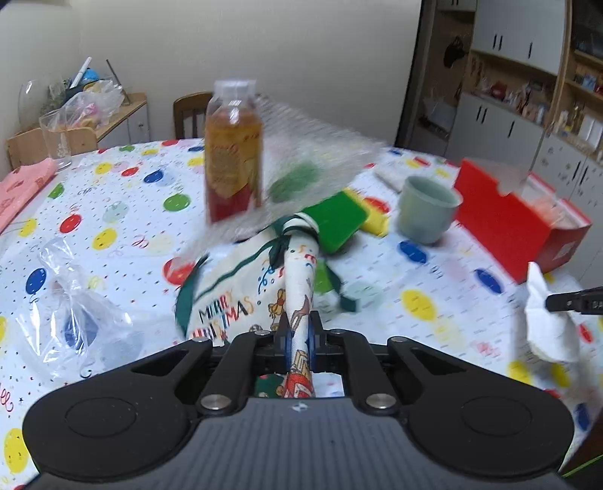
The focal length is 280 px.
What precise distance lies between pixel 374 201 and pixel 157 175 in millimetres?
392

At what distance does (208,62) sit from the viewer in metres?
0.968

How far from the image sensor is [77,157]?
511mm

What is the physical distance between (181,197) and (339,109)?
43.88 inches

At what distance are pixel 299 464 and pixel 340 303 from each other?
244 mm

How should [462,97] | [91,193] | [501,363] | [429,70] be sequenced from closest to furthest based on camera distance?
[501,363] → [91,193] → [462,97] → [429,70]

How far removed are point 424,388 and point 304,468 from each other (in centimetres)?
3.8

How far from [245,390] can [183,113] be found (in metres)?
1.288

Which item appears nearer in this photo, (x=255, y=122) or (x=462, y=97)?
(x=255, y=122)

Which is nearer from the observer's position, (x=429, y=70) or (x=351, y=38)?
(x=351, y=38)

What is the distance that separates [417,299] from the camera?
0.295m

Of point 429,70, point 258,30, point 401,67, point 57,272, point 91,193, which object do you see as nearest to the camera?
point 57,272

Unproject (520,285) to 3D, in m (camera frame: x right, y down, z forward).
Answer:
(0.335, 0.052, 0.328)

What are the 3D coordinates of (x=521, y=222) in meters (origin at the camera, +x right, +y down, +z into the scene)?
(0.320, -0.042, 0.312)

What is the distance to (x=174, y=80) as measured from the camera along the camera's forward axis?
97.5 centimetres

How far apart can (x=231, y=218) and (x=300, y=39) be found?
3.701 ft

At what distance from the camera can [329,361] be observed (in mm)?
98

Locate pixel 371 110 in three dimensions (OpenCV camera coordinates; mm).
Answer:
(373, -722, 1291)

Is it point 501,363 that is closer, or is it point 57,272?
point 501,363

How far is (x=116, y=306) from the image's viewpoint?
0.789ft

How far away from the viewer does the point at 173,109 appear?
1024mm

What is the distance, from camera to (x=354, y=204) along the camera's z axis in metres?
0.336

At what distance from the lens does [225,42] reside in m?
0.927
